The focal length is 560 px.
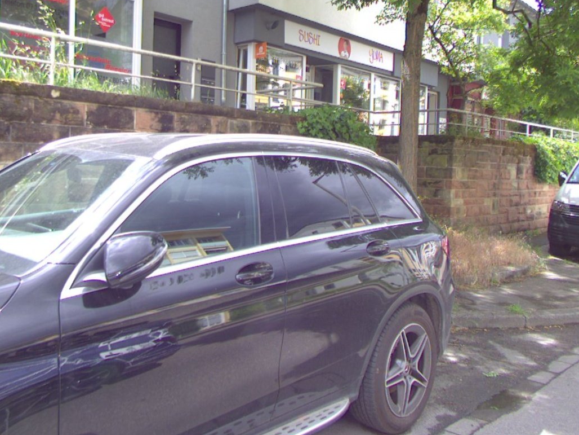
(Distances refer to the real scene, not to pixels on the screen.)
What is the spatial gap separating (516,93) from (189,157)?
10655 mm

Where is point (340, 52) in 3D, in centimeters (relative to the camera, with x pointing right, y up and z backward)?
(122, 393, -1393)

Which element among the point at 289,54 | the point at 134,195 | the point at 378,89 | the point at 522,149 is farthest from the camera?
the point at 378,89

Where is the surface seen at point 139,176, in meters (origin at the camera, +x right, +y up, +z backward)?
(-0.58, 0.15, -2.09)

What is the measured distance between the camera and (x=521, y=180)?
40.0 feet

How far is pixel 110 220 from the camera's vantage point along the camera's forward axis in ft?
11.6

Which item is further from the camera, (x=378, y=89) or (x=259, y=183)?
(x=378, y=89)

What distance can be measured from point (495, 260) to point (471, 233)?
5.48ft

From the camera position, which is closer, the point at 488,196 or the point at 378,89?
the point at 488,196

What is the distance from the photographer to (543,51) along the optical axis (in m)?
9.71

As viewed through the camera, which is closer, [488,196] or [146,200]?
[146,200]

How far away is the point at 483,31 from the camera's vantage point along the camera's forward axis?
40.7 feet

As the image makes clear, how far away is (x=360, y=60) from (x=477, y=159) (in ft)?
17.5

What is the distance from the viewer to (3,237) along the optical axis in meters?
2.91

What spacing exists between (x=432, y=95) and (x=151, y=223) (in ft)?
59.3

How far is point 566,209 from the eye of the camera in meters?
10.6

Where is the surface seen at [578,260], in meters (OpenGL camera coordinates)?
(4.77, -0.65, -10.42)

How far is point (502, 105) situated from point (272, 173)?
10.2 m

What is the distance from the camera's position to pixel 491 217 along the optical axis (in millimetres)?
11175

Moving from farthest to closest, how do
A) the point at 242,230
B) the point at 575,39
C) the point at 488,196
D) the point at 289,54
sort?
the point at 289,54 → the point at 488,196 → the point at 575,39 → the point at 242,230

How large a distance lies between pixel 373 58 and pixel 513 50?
16.1ft

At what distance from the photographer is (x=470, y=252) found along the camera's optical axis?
23.6ft

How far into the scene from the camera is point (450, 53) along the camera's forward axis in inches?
471
